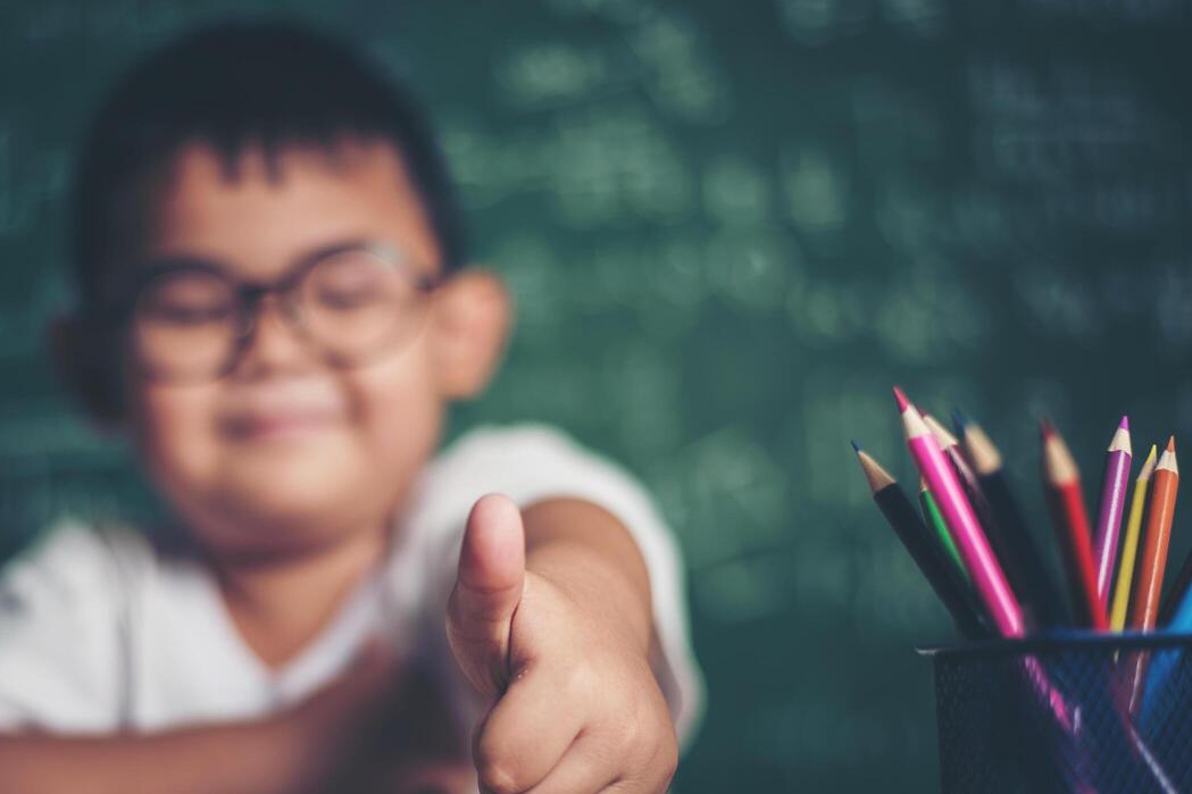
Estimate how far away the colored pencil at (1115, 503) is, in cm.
45.0
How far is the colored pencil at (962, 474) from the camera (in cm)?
45.3
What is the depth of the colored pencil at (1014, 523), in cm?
41.1
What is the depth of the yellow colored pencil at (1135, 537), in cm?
44.9
